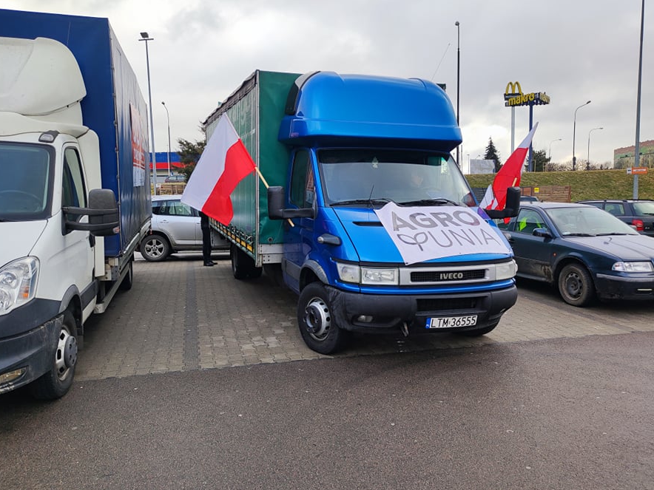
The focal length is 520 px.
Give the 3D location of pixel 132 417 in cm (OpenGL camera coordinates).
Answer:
(-151, -134, -400)

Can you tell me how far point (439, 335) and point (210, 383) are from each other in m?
2.96

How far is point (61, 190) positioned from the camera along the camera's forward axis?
14.1 ft

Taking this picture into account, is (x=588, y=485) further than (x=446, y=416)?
No

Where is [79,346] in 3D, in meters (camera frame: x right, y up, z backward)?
(-2.22, -0.91, -4.63)

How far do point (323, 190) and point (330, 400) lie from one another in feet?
7.49

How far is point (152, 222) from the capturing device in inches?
522

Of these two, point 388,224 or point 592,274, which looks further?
point 592,274

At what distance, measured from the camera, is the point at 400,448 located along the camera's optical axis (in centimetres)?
357

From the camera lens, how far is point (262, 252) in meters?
6.76

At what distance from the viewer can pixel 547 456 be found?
3460 mm

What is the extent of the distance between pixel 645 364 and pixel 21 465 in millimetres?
5583

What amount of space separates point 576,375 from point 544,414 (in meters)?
1.09

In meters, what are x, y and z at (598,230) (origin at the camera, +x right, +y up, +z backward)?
(4.51, 0.25, -8.63)

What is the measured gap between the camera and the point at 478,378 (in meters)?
4.88

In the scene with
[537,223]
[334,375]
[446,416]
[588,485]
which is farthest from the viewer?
[537,223]

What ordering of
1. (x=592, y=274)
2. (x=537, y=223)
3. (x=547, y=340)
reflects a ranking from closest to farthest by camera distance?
1. (x=547, y=340)
2. (x=592, y=274)
3. (x=537, y=223)

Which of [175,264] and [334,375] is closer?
[334,375]

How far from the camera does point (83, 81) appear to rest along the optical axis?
5.40 m

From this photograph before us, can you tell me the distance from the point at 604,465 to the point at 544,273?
5.73 m

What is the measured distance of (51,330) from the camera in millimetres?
3801

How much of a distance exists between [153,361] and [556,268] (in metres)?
6.36

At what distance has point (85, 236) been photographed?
5007 mm
